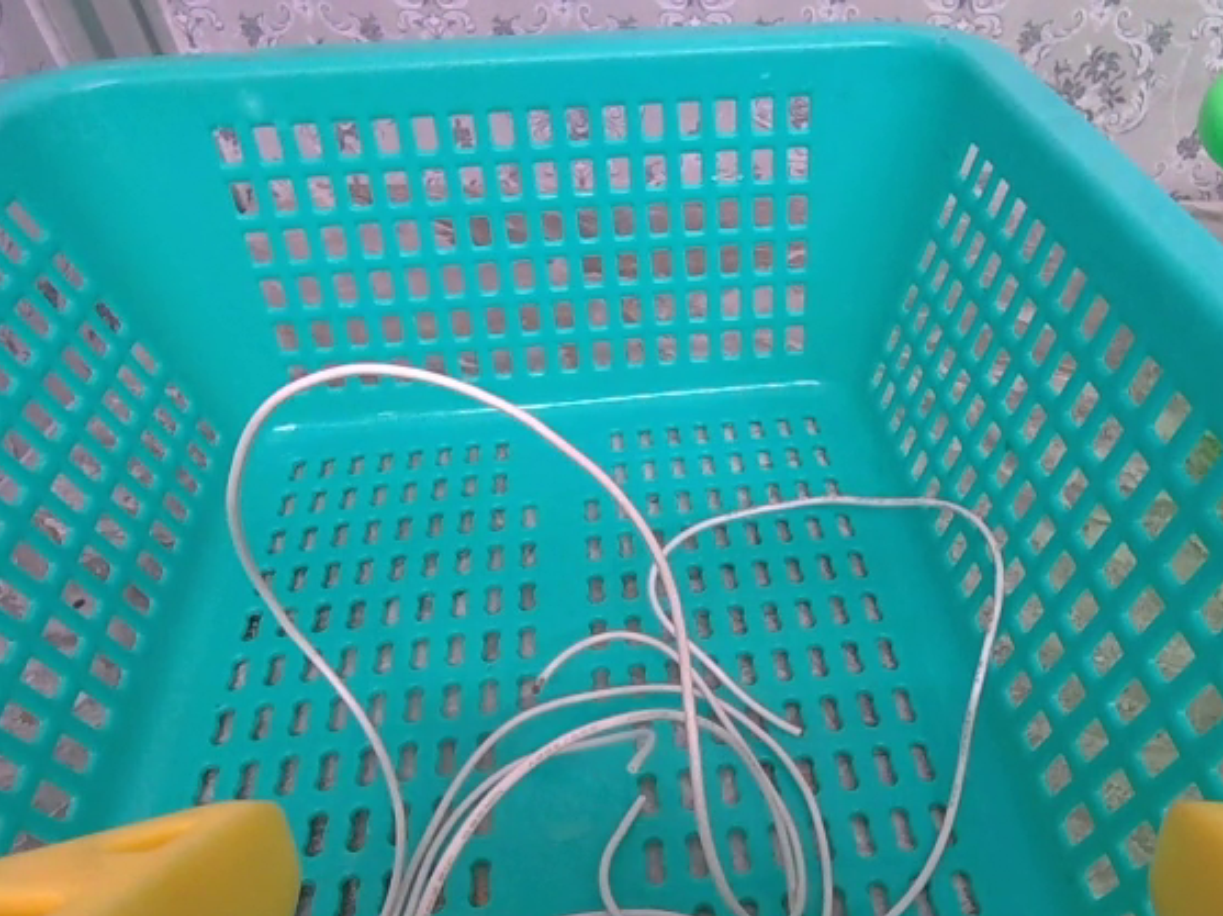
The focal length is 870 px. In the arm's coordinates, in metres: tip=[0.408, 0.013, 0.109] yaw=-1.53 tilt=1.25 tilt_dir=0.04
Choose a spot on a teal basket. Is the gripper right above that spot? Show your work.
Teal basket: pixel (545, 220)
Going straight down, the gripper lands: below the picture
Gap right in the picture ≈ -0.052 m
Gap up in the picture ≈ 0.205 m
Picture right, in the arm's axes = (cos(yaw), sin(yaw)) = (cos(-1.53), sin(-1.53)) = (0.041, -0.999)
Picture up, in the arm's axes = (-sin(yaw), cos(yaw)) = (0.999, 0.041)
Move = gap right · picture right + gap up · picture up = -0.052 · (0.041, -0.999) + 0.205 · (0.999, 0.041) = (0.203, 0.060) m
New position = tip + move = (0.408, 0.013) + (0.203, 0.060) = (0.611, 0.073) m
Distance to move = √(0.203² + 0.060²) = 0.212 m
Lined up (within 0.02 m)? 0.212 ≥ 0.02, so no
